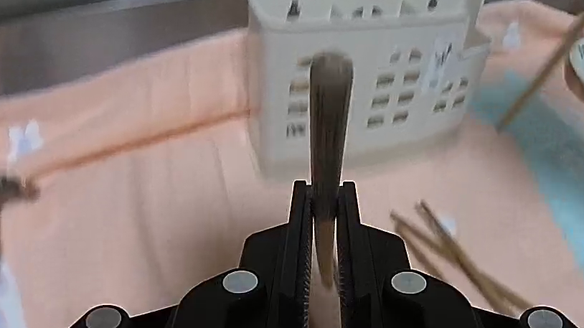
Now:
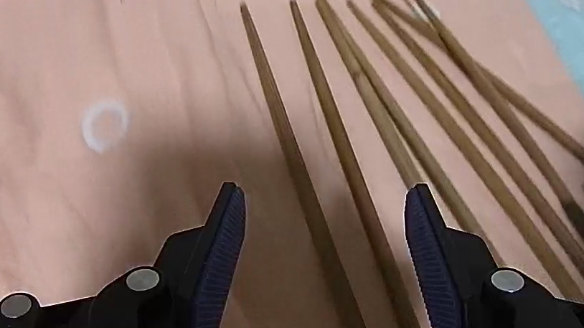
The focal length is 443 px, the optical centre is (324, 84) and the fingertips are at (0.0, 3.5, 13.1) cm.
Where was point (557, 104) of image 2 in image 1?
[561, 296]
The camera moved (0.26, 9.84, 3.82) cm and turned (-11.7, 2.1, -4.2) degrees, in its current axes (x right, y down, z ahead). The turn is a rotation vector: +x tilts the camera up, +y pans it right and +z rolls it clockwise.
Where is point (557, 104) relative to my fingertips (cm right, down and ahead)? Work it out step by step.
Same point in image 1: (561, 296)
Lens distortion: too large to triangulate
Depth by eye ≈ 26.3 cm
Right of the camera ≈ 15.4 cm
Down from the camera ≈ 1.3 cm
Offset = (right, down, depth) - fingertips = (15.4, 1.3, 26.3) - (0.0, 3.5, 13.1) = (15.4, -2.2, 13.2) cm
Between the fingers? no
